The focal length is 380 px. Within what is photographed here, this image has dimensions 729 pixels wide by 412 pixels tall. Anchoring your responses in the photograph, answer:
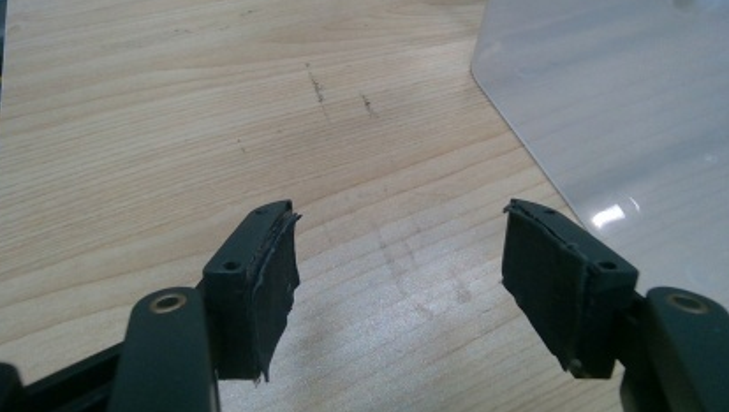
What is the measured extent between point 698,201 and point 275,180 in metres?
0.180

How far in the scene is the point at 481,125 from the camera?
182mm

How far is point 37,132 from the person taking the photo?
17.9cm

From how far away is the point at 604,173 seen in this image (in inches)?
6.64

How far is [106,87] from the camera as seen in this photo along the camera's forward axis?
7.65 inches

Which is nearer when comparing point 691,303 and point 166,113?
point 691,303

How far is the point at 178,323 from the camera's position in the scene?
6.0cm

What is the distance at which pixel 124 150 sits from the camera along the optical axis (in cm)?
17.5

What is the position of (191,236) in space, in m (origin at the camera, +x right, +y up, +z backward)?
(-0.070, -0.012, -0.154)

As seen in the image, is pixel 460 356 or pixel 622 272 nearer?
pixel 622 272

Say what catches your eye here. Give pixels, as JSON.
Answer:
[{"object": "clear box", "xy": [604, 108]}]

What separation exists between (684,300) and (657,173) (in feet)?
0.434

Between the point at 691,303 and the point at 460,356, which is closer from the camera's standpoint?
the point at 691,303

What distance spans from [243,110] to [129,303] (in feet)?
0.327

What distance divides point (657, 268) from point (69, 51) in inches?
11.87

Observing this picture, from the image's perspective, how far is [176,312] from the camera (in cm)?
6.3

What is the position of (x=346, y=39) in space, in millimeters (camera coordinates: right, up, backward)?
(-10, 93, -213)

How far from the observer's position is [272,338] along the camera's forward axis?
0.259ft
